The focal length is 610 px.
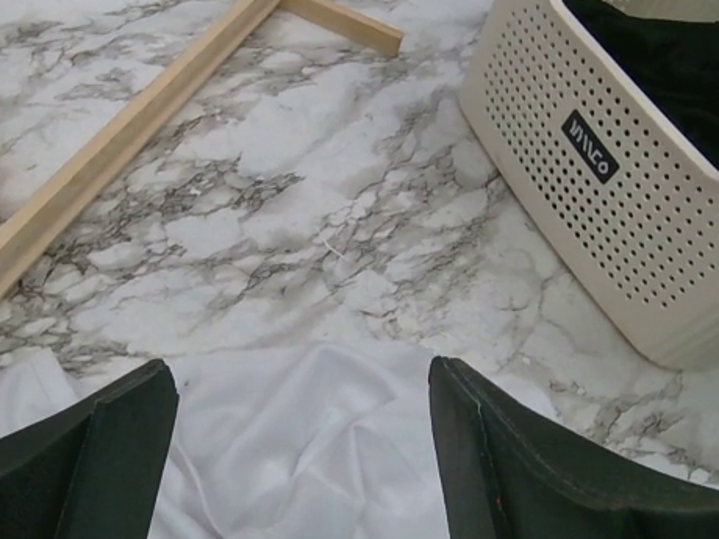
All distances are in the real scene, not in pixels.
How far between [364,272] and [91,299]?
20.2cm

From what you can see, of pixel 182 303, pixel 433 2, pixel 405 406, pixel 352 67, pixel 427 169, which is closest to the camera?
pixel 405 406

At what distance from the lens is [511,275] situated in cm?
51.2

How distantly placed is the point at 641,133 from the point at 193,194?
0.328 meters

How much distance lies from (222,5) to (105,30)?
122 mm

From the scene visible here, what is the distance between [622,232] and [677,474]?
0.589 feet

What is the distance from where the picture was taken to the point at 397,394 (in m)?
0.392

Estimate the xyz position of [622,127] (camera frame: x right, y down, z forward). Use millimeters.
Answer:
(178, -96, 425)

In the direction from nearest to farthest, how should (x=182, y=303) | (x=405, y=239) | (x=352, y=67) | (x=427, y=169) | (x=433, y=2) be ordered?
(x=182, y=303) < (x=405, y=239) < (x=427, y=169) < (x=352, y=67) < (x=433, y=2)

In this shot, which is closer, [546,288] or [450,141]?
[546,288]

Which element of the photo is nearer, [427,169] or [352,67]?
[427,169]

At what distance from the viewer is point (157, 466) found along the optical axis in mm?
129

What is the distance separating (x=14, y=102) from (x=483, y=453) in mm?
532

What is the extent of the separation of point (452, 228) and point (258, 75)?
0.234 metres

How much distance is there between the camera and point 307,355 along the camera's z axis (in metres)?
0.405

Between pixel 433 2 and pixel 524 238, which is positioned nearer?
pixel 524 238

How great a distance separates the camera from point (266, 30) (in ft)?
2.029

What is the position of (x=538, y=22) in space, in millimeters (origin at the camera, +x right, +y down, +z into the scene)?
(133, -184, 470)

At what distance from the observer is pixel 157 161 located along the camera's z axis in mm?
497

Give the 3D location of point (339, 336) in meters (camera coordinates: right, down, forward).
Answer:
(-0.015, 0.049, 0.446)

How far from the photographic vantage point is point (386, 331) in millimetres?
457

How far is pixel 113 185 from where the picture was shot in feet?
1.559

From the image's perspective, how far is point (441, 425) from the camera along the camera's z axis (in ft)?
0.442
